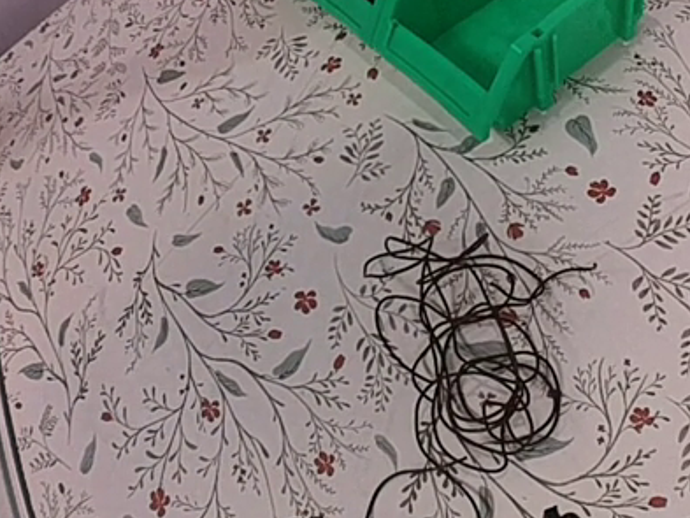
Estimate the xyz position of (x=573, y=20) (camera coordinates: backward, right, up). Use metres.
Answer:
(-0.327, 0.137, 0.146)

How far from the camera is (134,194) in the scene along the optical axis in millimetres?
483

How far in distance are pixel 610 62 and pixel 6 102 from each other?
653mm

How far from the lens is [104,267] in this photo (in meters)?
0.462

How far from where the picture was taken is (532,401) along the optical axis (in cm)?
31.4

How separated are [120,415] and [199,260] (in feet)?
0.416

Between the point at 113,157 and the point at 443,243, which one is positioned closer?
the point at 443,243

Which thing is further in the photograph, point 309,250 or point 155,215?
point 155,215

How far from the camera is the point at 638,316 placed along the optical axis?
310 mm

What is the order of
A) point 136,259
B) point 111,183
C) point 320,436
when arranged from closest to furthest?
point 320,436 → point 136,259 → point 111,183

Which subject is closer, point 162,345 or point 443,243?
point 443,243

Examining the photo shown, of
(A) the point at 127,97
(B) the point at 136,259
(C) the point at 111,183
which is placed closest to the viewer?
(B) the point at 136,259

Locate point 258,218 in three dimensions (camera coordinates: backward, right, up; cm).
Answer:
(-42.7, -6.2, 2.9)

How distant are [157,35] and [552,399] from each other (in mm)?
504

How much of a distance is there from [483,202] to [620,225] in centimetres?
8.8

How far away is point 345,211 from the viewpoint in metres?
0.404

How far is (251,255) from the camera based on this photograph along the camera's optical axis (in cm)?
41.6

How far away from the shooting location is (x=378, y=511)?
319mm

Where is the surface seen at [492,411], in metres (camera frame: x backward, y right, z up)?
(-0.320, 0.081, -0.086)

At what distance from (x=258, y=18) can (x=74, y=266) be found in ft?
0.899

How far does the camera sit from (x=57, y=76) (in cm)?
60.9

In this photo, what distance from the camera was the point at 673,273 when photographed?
31.1cm
